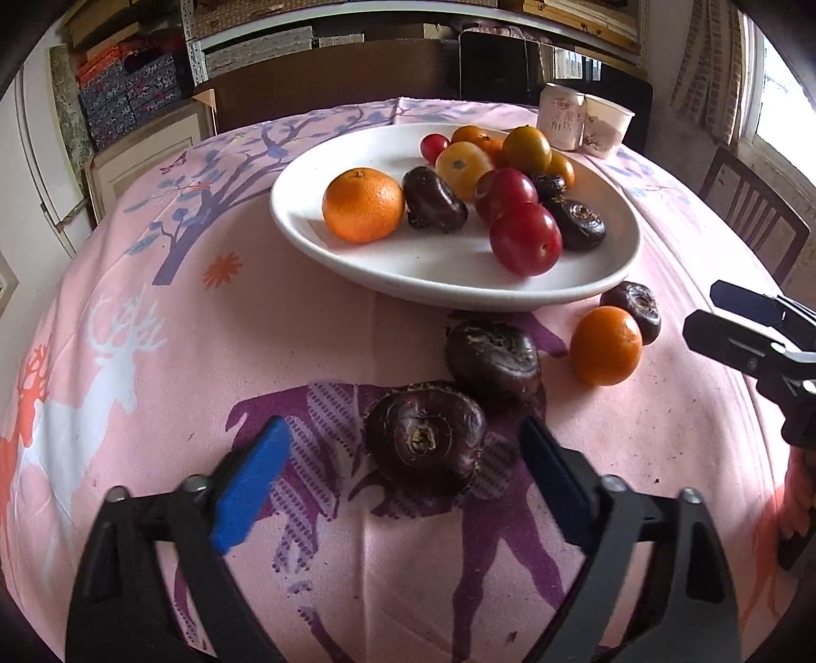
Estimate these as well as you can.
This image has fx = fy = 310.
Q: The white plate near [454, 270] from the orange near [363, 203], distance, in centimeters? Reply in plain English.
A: Straight-line distance, the white plate near [454, 270] to the orange near [363, 203]: 6.0 cm.
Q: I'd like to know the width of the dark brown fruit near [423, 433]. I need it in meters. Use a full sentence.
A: From the image, the width of the dark brown fruit near [423, 433] is estimated at 0.040 m.
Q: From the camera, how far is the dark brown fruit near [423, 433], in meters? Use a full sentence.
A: Relative to the camera, the dark brown fruit near [423, 433] sits at a depth of 0.097 m.
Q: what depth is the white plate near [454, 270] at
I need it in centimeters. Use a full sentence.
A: The camera is separated from the white plate near [454, 270] by 16.4 cm.
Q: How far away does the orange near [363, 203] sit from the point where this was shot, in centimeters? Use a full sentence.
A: Looking through the camera, the orange near [363, 203] is about 15.1 cm away.
